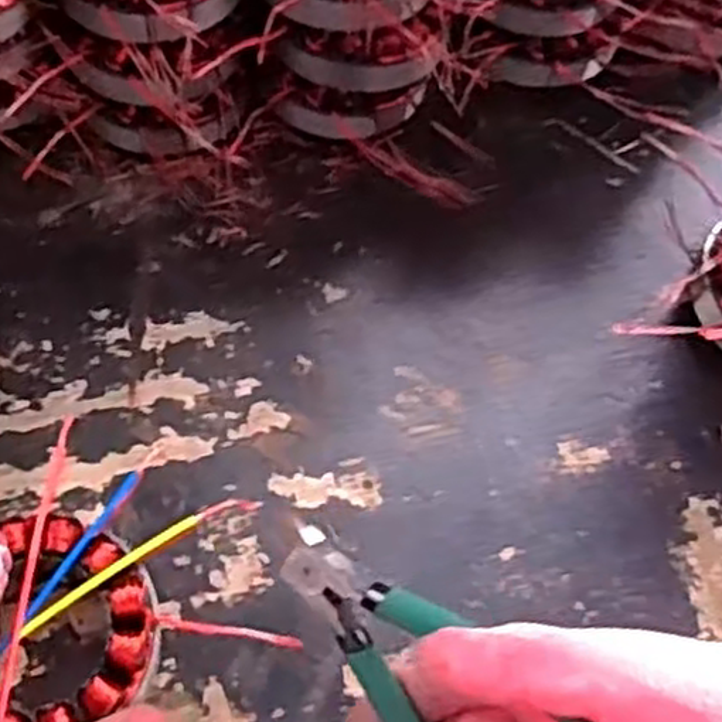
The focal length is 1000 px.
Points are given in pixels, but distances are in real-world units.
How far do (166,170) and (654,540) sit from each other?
27.5cm

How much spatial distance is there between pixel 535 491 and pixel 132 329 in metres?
0.188

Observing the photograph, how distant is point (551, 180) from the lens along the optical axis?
515 mm

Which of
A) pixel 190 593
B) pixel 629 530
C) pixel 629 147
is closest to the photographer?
pixel 190 593

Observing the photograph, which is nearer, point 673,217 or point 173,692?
point 173,692

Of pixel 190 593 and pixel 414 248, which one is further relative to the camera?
pixel 414 248

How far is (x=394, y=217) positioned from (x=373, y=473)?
13.6 cm

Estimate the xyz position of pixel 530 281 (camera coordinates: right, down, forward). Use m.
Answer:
(0.079, -0.038, 0.488)

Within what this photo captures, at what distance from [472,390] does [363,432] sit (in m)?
0.053

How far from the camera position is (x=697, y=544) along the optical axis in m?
0.428

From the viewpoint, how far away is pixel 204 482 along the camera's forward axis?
1.349 ft

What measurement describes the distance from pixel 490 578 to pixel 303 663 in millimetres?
83

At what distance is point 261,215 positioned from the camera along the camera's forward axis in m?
0.479

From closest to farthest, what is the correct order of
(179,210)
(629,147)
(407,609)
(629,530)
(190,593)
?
(407,609), (190,593), (629,530), (179,210), (629,147)

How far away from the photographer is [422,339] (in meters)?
0.457

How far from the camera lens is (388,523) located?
1.352 ft

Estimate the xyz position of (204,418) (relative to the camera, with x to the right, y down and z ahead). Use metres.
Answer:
(-0.068, 0.025, 0.425)

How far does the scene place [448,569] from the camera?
1.331 feet

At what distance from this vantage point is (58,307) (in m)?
0.441

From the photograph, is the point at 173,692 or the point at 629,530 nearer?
the point at 173,692

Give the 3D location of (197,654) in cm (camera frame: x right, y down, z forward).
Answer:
(-6.3, 11.2, 37.8)

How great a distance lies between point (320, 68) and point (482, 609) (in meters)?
0.248

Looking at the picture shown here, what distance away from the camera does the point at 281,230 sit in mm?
476
